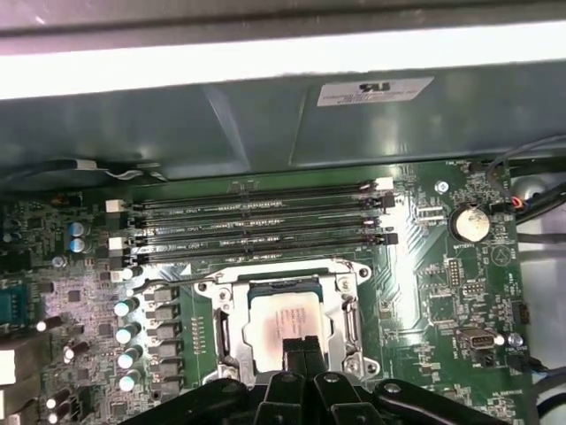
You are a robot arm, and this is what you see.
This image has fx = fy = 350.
<question>If this photo were rotated 90 degrees counterclockwise, would the round coin battery seen at (468,224) be below or above the cpu?
[A] above [B] below</question>
<answer>A</answer>
<question>If a strip of tape covers one side edge of the picture far enough to hide the round coin battery seen at (468,224) but not the cpu, which edge is it on: left or right?
[A] right [B] left</question>
<answer>A</answer>
<question>Reading the image from its top edge downward, does the round coin battery seen at (468,224) come after the cpu?
[A] yes [B] no</question>
<answer>B</answer>
